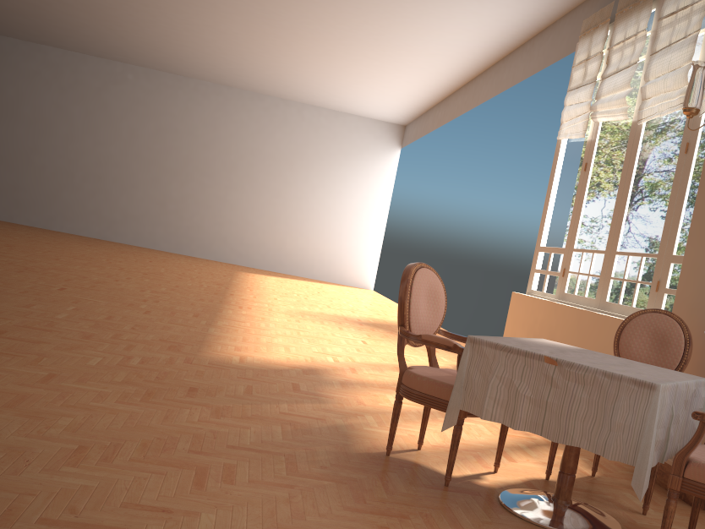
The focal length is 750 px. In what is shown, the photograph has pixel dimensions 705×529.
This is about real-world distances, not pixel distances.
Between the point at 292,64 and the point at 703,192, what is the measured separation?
35.2ft

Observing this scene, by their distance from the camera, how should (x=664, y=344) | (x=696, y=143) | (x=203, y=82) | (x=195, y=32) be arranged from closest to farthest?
(x=664, y=344) < (x=696, y=143) < (x=195, y=32) < (x=203, y=82)

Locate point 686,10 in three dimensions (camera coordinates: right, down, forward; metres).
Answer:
(2.50, -1.90, 5.59)

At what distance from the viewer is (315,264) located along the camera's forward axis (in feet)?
58.4

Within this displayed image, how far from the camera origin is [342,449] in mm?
3507

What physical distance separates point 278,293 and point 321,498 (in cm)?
898

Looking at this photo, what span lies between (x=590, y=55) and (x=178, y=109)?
1189cm

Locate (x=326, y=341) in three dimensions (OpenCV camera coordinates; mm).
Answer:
(-246, 741, 7169)

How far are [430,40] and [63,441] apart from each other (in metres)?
8.93

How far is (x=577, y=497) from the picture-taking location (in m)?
3.44

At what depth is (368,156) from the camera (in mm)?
17830

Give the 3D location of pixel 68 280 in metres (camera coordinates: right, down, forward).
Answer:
(-3.03, 0.18, 8.05)

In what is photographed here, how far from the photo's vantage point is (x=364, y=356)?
6.69 meters

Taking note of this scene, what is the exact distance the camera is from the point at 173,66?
53.4ft

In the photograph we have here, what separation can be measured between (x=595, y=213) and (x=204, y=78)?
12277mm

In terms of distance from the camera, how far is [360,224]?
1788 centimetres

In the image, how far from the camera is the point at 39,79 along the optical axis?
16843 millimetres

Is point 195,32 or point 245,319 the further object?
point 195,32

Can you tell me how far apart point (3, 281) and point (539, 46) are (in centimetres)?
661

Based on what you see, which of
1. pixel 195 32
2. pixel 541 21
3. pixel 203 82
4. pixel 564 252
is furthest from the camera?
pixel 203 82

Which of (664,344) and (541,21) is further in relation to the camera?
(541,21)

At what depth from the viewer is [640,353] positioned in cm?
384

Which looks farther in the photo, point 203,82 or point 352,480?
point 203,82
